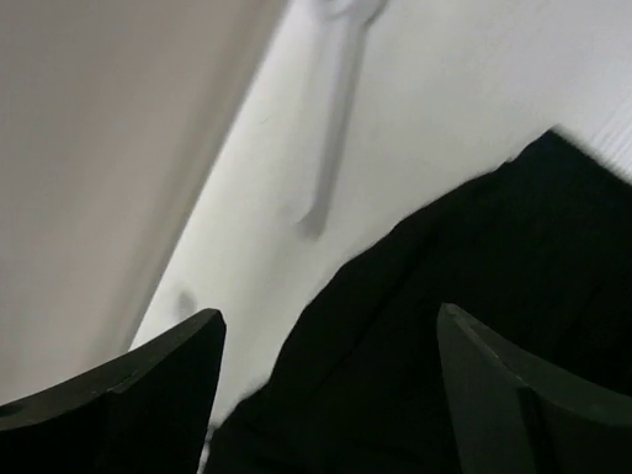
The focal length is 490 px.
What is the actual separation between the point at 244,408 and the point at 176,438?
33.9 centimetres

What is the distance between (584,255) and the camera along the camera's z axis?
0.837 ft

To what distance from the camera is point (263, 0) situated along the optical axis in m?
0.416

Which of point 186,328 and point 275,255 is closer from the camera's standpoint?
point 186,328

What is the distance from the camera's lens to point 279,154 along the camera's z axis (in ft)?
1.437

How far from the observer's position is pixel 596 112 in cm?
26.5

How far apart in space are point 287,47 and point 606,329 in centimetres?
33.4

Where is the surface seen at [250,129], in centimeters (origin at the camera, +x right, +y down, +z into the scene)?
(-6.1, -10.0, 46.5)

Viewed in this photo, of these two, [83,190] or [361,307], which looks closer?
[361,307]

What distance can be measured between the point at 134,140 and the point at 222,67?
4.05 inches

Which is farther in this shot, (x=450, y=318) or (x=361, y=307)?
(x=361, y=307)

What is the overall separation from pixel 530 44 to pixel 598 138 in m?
0.072

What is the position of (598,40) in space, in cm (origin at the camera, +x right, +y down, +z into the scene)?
(15.8, -11.1, 26.5)

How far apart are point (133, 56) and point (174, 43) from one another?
3.4 cm

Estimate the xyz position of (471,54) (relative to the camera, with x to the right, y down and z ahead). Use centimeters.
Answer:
(10.2, -12.0, 31.6)

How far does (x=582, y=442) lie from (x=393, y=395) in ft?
0.975

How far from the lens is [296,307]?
1.394 feet

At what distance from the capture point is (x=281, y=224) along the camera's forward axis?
0.436m

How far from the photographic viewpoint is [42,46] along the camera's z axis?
354 millimetres

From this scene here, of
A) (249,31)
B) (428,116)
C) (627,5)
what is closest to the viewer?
(627,5)

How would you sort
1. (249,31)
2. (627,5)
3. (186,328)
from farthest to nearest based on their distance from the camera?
(249,31) → (627,5) → (186,328)

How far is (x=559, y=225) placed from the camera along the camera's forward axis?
0.859ft

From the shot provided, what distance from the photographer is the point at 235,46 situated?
43.6 cm
